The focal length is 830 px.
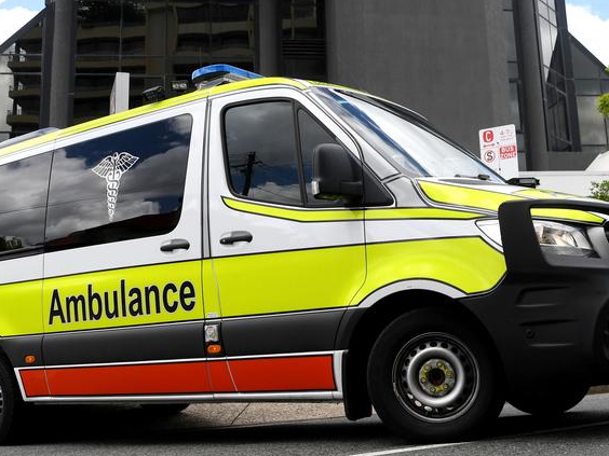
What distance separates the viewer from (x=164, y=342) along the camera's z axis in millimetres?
5634

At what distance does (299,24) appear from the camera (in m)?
28.5

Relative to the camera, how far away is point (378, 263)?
188 inches

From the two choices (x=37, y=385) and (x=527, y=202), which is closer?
(x=527, y=202)

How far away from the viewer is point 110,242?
6059mm

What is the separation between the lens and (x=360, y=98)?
225 inches

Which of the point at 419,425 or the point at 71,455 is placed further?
the point at 71,455

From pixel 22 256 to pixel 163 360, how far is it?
1873 millimetres

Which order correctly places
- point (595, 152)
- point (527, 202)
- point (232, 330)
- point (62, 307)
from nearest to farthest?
1. point (527, 202)
2. point (232, 330)
3. point (62, 307)
4. point (595, 152)

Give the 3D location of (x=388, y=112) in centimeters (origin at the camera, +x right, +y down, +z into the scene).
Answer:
(58, -80, 575)

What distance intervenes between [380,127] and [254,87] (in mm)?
915

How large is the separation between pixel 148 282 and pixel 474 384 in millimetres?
2397

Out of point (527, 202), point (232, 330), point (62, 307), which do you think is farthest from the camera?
point (62, 307)

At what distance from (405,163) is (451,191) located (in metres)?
0.40

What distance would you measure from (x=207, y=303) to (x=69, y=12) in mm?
24151

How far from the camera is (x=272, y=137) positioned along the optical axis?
211 inches

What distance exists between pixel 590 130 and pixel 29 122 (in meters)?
22.4

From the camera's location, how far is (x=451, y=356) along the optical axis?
4553 millimetres

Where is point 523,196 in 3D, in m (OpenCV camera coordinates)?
(1.21, -0.17, 4.60)

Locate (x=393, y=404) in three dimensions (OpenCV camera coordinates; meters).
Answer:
(0.50, 0.99, 4.66)

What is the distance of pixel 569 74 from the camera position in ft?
117

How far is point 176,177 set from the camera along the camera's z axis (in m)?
5.80
